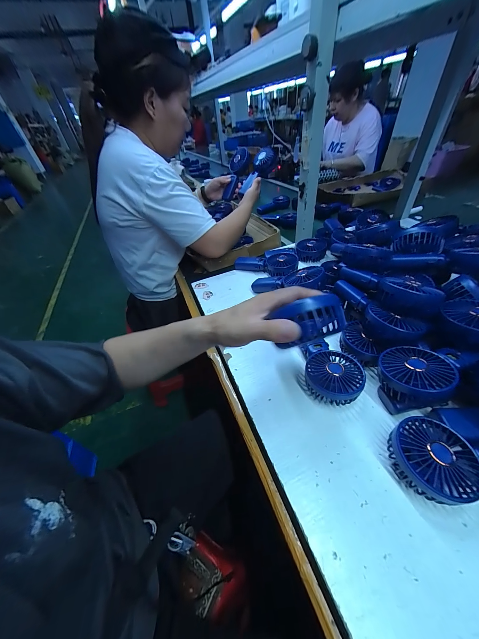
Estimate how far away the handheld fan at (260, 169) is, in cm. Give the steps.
Edge pixels: (273, 150), (238, 194)
Physical span ≈ 19.4 cm
Span in the image = sqrt((273 - 238)^2 + (194 - 150)^2) = 56 px
Focal length ≈ 220 px
Distance from the camera = focal length * physical span / span in the image = 220 * 19.4 / 56 = 76.2 cm
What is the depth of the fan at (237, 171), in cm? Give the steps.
Edge pixels: (245, 147), (227, 201)
Physical span ≈ 21.1 cm
Span in the image = sqrt((245 - 227)^2 + (201 - 147)^2) = 57 px
Distance from the camera = focal length * physical span / span in the image = 220 * 21.1 / 57 = 81.4 cm
